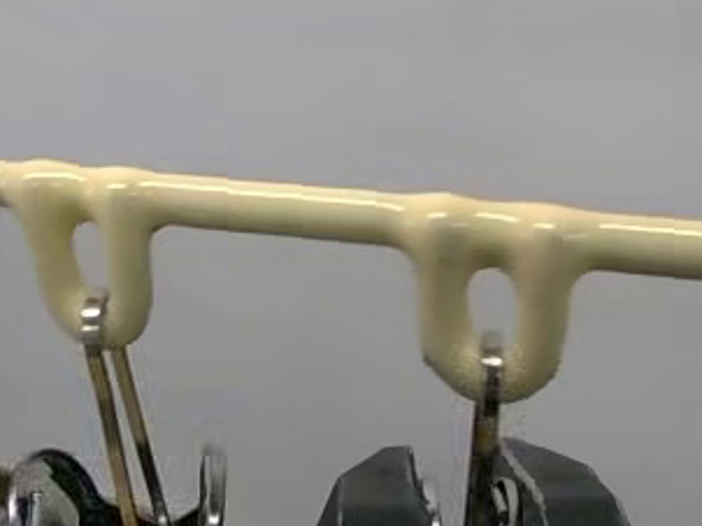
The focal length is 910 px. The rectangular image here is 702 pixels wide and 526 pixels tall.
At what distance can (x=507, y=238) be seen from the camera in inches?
3.80

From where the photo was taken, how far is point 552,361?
101 mm

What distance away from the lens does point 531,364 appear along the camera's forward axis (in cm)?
10.1

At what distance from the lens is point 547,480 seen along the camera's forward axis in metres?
0.08

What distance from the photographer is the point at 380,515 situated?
7.7cm

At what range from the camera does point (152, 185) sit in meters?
0.11
